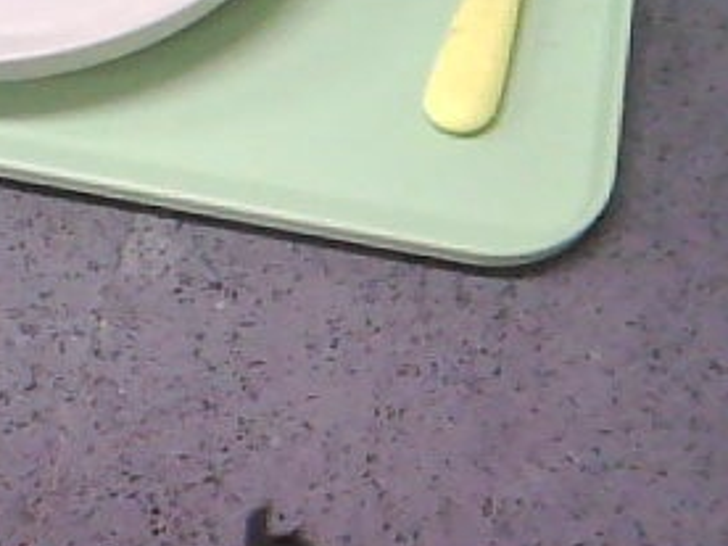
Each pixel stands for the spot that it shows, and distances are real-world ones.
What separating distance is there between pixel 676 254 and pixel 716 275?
1.2cm

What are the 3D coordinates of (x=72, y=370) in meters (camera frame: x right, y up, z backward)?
(-0.078, -0.026, -0.341)

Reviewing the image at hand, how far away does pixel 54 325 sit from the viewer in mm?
349

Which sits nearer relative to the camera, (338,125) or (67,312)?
(67,312)

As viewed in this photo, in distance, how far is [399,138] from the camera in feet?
1.276

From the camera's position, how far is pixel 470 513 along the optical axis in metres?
0.328

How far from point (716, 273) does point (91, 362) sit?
173 mm

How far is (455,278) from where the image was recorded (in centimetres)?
36.5

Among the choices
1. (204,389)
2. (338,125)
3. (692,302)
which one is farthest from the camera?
(338,125)

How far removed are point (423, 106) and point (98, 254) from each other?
108mm

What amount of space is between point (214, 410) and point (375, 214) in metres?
0.076

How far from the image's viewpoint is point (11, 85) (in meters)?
0.390

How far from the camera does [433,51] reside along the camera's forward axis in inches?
16.10

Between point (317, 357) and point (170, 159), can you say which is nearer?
point (317, 357)

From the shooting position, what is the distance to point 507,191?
0.380 meters

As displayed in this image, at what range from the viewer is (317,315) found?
0.356m

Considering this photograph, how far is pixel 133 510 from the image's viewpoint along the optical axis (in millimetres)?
321

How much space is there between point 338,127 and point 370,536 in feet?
0.421

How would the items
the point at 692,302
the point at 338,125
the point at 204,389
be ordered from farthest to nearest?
the point at 338,125 → the point at 692,302 → the point at 204,389

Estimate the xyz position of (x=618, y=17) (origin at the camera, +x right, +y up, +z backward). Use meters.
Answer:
(0.078, 0.079, -0.415)

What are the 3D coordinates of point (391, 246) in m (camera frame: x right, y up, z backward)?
(0.008, 0.007, -0.363)

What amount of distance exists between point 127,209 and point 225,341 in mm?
53

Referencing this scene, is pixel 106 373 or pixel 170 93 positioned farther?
pixel 170 93
